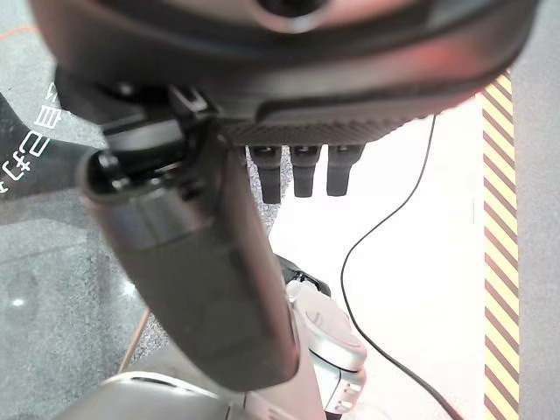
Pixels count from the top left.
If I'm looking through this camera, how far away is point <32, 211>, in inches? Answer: Roughly 8.2 in.
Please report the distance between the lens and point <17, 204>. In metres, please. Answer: Roughly 0.201 m.
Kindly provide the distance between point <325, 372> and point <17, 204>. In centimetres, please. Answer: Roughly 29.9 cm.
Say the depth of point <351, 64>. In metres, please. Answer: Roughly 0.043 m.
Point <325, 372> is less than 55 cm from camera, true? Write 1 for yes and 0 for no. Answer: 1
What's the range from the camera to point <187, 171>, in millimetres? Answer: Roughly 51 mm.
